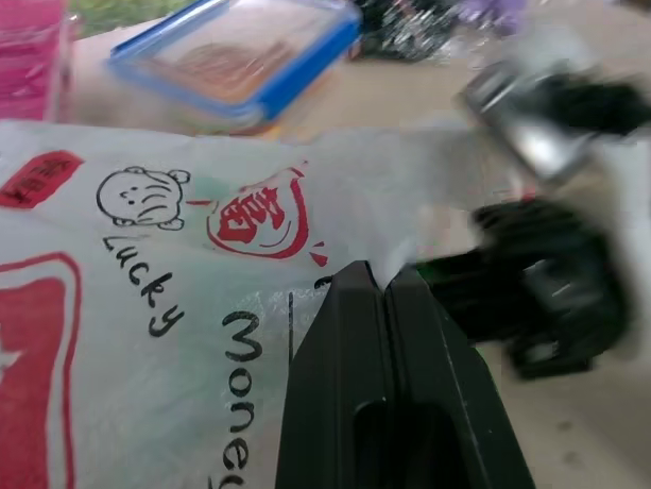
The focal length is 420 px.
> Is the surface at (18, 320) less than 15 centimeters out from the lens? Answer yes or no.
yes
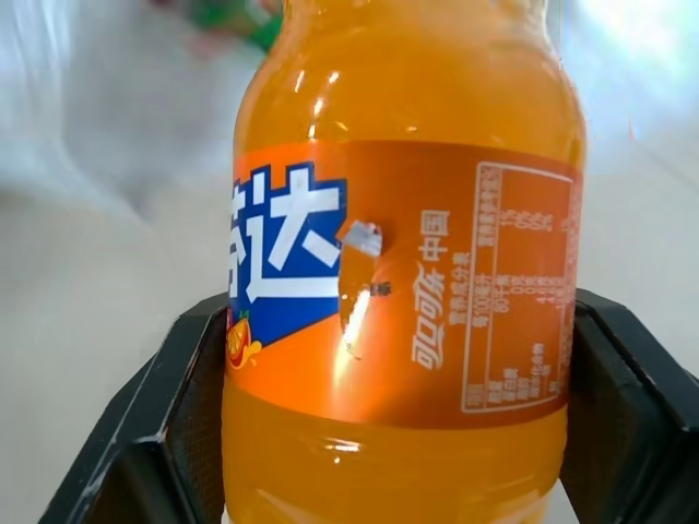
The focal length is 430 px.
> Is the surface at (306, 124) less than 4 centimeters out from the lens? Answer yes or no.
no
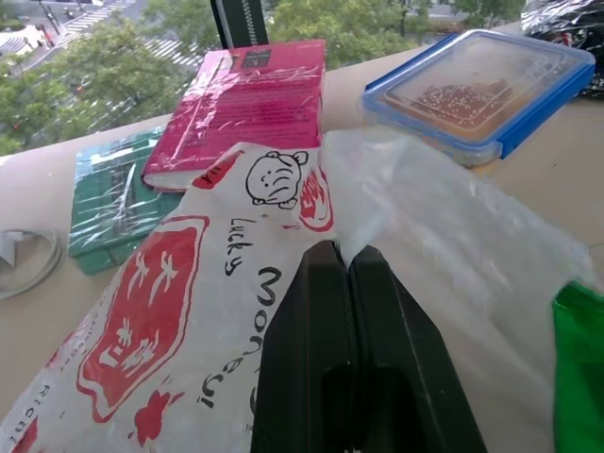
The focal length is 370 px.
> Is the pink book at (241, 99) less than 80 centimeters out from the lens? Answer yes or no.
yes
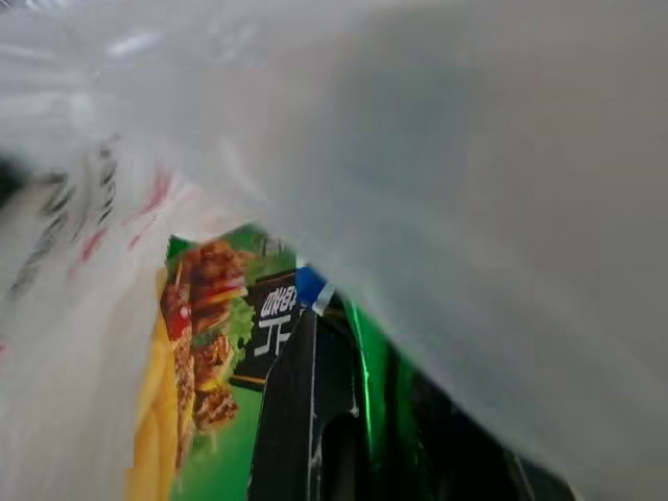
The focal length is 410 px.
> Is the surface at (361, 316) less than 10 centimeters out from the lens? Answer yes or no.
yes
